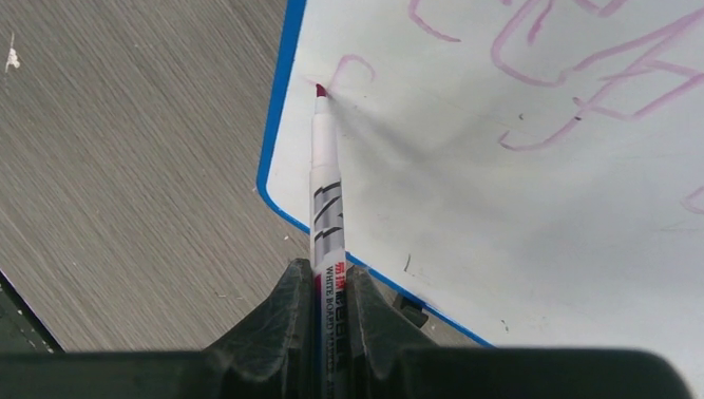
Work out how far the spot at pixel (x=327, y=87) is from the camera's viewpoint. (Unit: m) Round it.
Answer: 0.16 m
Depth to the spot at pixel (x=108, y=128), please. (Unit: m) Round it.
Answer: 0.27 m
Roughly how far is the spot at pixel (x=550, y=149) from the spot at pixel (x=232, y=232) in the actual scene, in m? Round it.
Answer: 0.20 m
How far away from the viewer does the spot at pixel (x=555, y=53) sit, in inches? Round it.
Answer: 4 in
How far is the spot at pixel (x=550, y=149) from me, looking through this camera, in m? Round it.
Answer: 0.13 m
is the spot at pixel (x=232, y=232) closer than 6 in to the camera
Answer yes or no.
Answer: no
